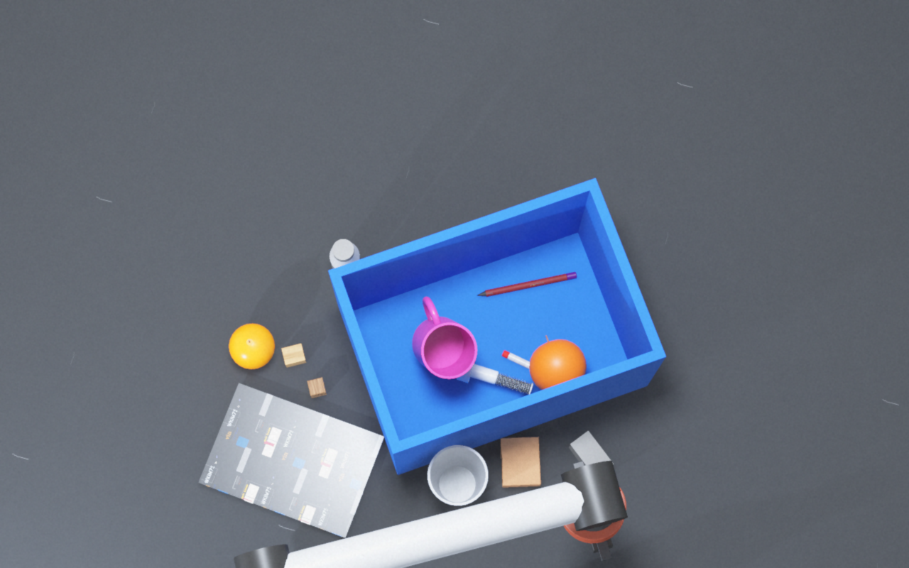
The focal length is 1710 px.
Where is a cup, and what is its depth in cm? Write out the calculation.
Location: (457, 475)
Opposite edges: (427, 475), (487, 475)
Apparent size = 487 − 427 = 60 px
True size ≈ 8.2 cm
Distance = focal length × true size / apparent size = 1710 × 8.2 / 60 = 233.7 cm
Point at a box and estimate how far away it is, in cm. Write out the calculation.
Location: (520, 461)
Opposite edges: (501, 462), (539, 461)
Apparent size = √((539 − 501)² + (462 − 461)²) = 38 px
True size ≈ 5.4 cm
Distance = focal length × true size / apparent size = 1710 × 5.4 / 38 = 243.0 cm
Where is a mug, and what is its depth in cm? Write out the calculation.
Location: (443, 344)
Opposite edges: (419, 325), (470, 368)
Apparent size = √((470 − 419)² + (368 − 325)²) = 67 px
True size ≈ 9.3 cm
Distance = focal length × true size / apparent size = 1710 × 9.3 / 67 = 237.4 cm
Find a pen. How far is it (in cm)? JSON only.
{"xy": [528, 285], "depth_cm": 248.1}
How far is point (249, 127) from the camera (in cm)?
254.9
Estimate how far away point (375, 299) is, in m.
2.465
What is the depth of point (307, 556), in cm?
195.8
